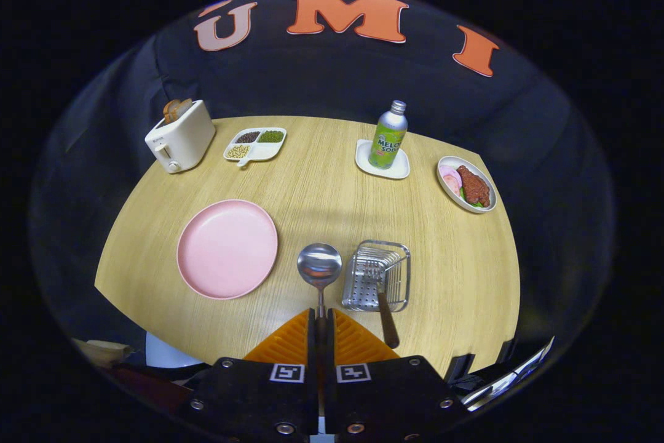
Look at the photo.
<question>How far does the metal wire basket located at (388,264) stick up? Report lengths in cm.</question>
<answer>3.4</answer>
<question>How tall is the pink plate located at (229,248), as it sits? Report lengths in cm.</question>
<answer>1.8</answer>
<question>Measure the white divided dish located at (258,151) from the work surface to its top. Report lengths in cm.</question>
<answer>2.3</answer>
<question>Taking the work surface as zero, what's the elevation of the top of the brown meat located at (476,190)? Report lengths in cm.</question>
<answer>4.4</answer>
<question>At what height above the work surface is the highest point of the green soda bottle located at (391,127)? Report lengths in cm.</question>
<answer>19.2</answer>
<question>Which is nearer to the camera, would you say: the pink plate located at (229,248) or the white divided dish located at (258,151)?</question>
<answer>pink plate</answer>
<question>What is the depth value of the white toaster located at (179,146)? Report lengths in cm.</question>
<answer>36.4</answer>
